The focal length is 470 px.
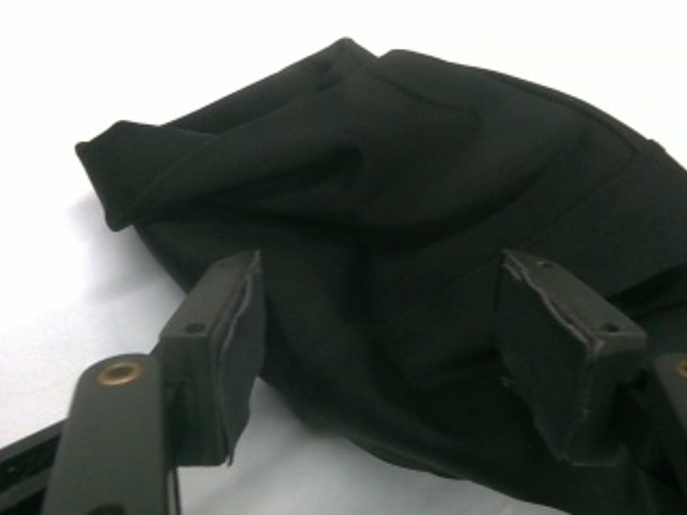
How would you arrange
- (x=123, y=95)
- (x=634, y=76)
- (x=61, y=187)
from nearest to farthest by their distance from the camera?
(x=61, y=187), (x=123, y=95), (x=634, y=76)

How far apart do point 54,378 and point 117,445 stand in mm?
77

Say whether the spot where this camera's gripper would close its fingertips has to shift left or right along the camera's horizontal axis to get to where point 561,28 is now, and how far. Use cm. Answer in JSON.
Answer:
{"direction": "right", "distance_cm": 14.0}

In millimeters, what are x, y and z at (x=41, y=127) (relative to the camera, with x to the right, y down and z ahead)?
(-103, -44, 155)

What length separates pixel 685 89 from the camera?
316 millimetres

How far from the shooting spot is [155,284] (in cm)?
12.3

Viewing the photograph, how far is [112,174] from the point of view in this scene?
141 millimetres

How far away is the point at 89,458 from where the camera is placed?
51mm

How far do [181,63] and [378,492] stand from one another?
17.7cm

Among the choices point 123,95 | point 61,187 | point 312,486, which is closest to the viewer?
point 312,486

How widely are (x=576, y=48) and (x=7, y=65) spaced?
1.036ft

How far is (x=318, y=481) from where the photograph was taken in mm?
119

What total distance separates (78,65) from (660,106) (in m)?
0.323

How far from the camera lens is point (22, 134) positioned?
0.152 metres

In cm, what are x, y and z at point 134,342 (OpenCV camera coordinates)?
(-5.6, 2.3, 12.3)

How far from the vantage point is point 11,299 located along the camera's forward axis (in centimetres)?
12.2

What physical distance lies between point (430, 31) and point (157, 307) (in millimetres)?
225

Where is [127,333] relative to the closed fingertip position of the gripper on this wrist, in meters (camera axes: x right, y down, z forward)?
(-0.066, 0.013, 0.012)

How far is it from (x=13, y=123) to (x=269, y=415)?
5.09 inches

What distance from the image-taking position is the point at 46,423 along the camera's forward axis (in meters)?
0.109

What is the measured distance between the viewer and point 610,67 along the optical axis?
30.4 centimetres

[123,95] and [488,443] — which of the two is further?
[123,95]

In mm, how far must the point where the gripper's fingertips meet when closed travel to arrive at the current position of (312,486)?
53

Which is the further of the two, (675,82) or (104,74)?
(675,82)

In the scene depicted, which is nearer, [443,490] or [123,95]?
[443,490]

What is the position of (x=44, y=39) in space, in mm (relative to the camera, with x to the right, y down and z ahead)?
(-117, -85, 179)

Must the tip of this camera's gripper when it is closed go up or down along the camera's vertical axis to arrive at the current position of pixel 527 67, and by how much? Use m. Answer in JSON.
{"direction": "up", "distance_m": 0.119}
